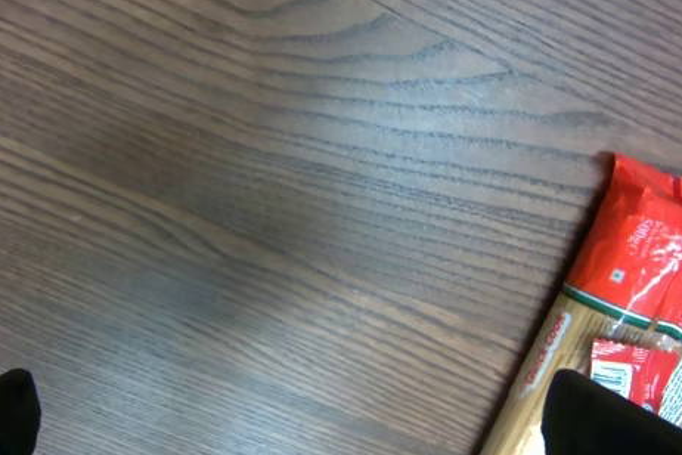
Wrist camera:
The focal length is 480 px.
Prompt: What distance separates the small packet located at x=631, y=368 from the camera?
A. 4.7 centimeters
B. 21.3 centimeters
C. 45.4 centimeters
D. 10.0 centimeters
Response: B

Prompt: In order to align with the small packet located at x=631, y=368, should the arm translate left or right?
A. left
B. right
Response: B

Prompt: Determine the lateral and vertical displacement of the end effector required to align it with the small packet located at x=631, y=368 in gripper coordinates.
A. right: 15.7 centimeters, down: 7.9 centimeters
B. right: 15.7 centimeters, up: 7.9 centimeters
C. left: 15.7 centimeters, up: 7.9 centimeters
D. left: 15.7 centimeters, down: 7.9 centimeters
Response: A

